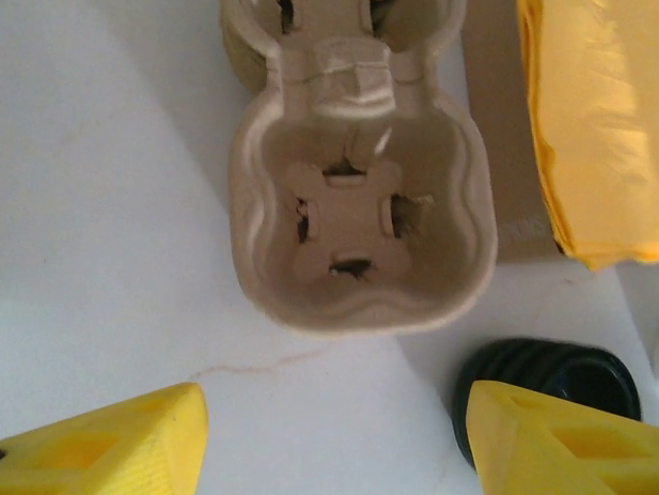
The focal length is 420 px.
In the depth comparison of the carrier at (x=356, y=205) and the spot at pixel (x=560, y=421), the closer one is the spot at pixel (x=560, y=421).
The spot at pixel (x=476, y=333) is at a depth of 27.2 centimetres.
From the spot at pixel (x=535, y=373) to the carrier at (x=356, y=205) it is 12.0 centimetres.
The picture puts the spot at pixel (x=535, y=373) at a depth of 20.3 centimetres.
In the real scene, the spot at pixel (x=183, y=488) and the spot at pixel (x=476, y=333) are separated by 22.7 centimetres, point to point.
